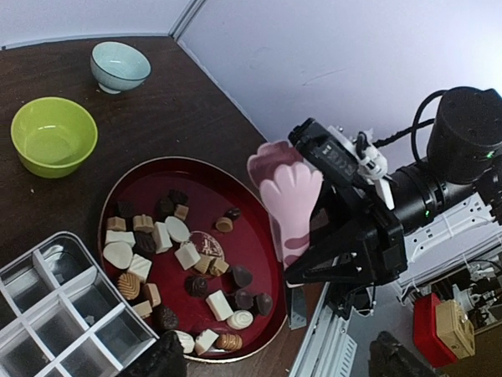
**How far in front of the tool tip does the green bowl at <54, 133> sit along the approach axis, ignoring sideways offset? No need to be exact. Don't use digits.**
twenty-three centimetres

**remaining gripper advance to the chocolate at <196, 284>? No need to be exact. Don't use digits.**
twenty centimetres

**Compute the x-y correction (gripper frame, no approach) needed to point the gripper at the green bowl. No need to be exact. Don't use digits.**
left by thirty centimetres, up by five centimetres

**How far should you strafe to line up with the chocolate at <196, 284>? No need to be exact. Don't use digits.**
left by ten centimetres

